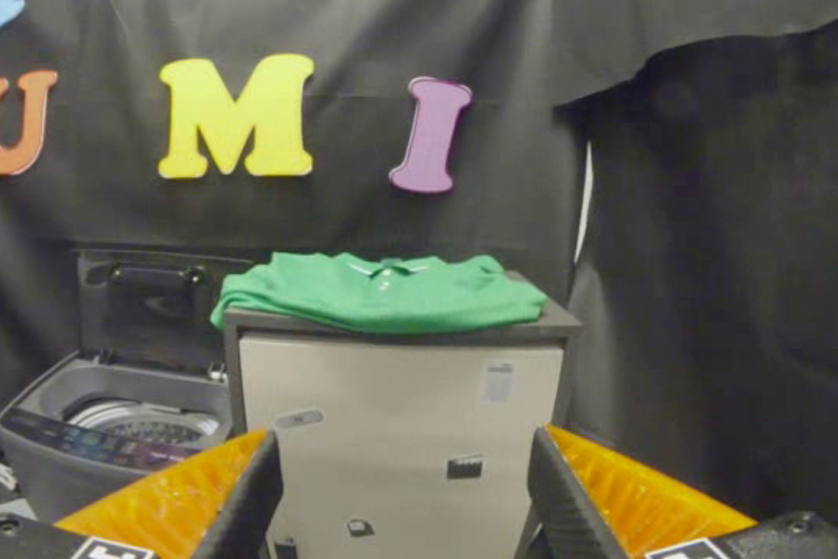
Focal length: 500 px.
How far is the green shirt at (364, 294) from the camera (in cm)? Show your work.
Actual span ≈ 37.5 cm
Edges: (220, 292), (549, 297)
Span in the image = √((549 - 220)² + (297 - 292)²) = 329 px
Depth = focal length × actual span / span in the image = 500 × 37.5 / 329 = 57.0 cm
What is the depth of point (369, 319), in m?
0.498
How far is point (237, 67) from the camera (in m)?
1.048
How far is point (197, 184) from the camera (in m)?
1.075
